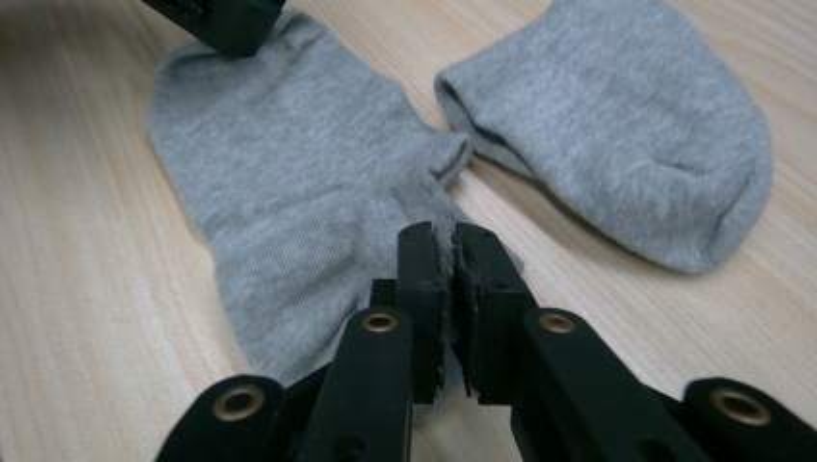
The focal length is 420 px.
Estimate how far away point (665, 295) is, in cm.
11.5
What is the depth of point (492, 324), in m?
0.070
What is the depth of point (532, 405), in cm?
6.5
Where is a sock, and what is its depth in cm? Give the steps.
Pixel: (600, 101)
Edges: (509, 37), (763, 201)
Span in the image = √((763 − 509)² + (201 − 37)²) = 302 px
Real span ≈ 8.4 cm
Distance from the camera = focal length × real span / span in the image = 420 × 8.4 / 302 = 11.7 cm
